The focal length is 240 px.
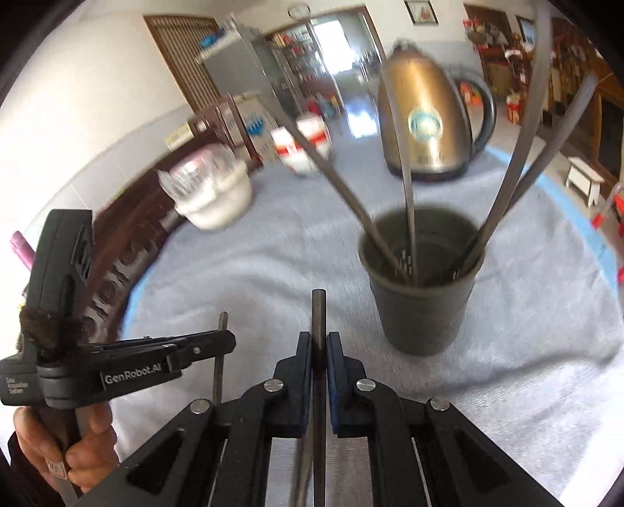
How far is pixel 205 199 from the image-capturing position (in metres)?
0.396

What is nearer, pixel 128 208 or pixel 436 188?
pixel 436 188

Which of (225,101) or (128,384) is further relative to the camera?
(225,101)

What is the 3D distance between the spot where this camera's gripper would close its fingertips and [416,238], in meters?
0.100

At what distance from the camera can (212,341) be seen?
142 mm

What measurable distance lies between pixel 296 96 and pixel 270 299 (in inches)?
143.19

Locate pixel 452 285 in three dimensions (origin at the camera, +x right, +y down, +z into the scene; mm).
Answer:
(70, 5, 109)

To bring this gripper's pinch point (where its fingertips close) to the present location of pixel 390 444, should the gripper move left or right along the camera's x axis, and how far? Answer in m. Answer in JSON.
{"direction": "right", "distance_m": 0.019}

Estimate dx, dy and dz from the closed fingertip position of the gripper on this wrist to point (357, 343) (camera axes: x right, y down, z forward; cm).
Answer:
(3.6, 2.5, 8.0)

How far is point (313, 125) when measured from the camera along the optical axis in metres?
0.405

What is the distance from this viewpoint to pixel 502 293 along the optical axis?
0.596ft

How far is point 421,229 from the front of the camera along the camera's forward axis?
6.25 inches

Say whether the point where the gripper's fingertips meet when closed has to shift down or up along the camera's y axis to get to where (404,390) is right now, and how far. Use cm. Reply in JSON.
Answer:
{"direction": "down", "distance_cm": 5.6}

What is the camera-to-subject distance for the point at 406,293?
0.394ft

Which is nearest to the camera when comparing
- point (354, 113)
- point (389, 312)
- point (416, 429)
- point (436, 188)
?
point (416, 429)

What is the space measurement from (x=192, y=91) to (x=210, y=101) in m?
0.280

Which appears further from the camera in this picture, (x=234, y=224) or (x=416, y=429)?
(x=234, y=224)

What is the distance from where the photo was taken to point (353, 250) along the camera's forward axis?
289 mm

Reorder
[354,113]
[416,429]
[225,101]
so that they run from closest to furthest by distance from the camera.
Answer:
[416,429]
[225,101]
[354,113]

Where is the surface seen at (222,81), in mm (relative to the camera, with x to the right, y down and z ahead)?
(-1076, -2227, 1930)

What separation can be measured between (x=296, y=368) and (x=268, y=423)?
1.12 inches

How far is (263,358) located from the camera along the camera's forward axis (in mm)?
232

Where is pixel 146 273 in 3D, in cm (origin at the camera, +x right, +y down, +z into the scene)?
(-40.8, -0.3, 47.5)

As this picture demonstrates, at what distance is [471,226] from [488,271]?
0.383 ft

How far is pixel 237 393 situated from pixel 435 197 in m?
0.354

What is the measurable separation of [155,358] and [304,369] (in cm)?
6.8

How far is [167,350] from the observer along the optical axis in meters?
0.094
